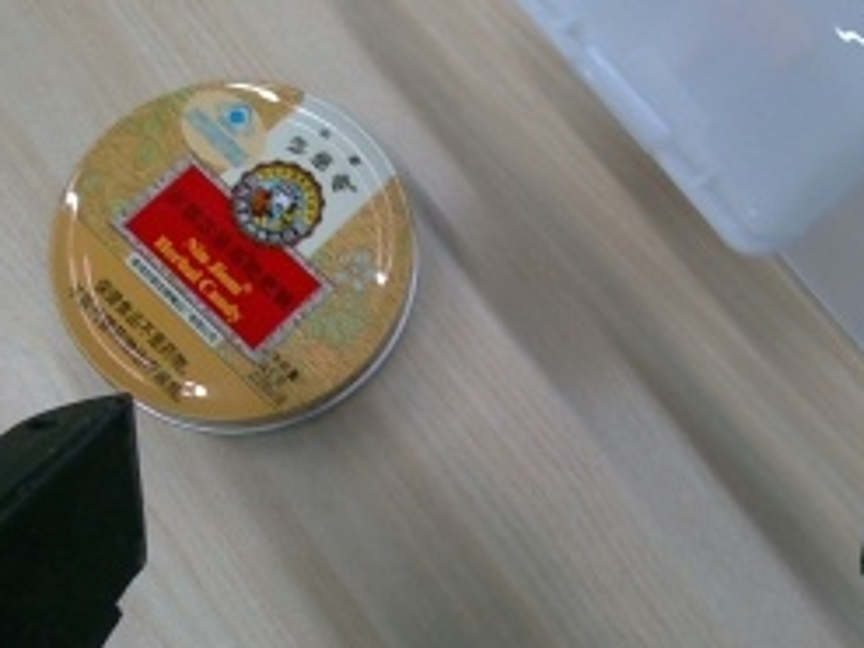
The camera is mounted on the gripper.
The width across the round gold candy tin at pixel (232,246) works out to 0.068 metres.
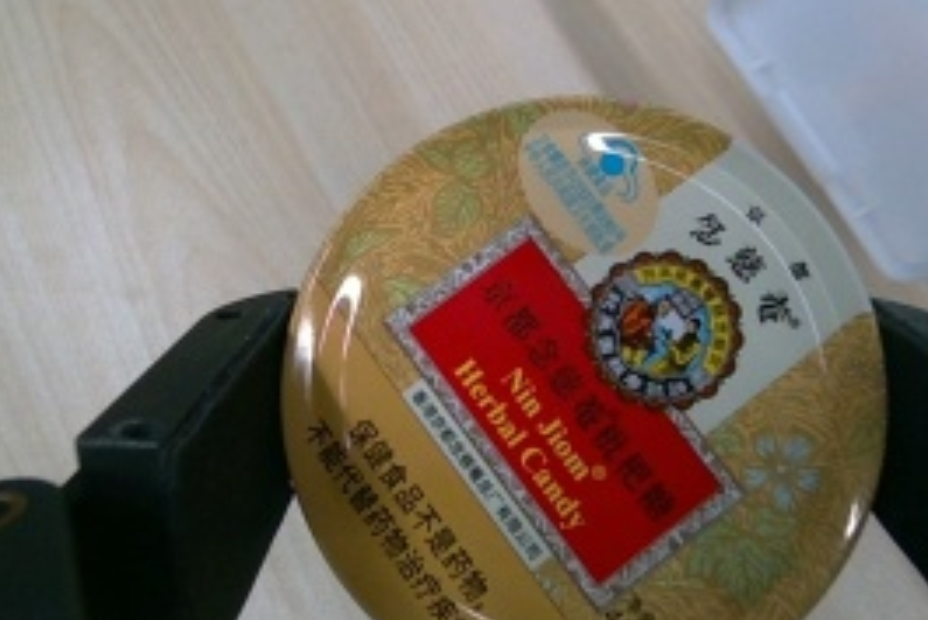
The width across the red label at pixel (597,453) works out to 0.012 metres.
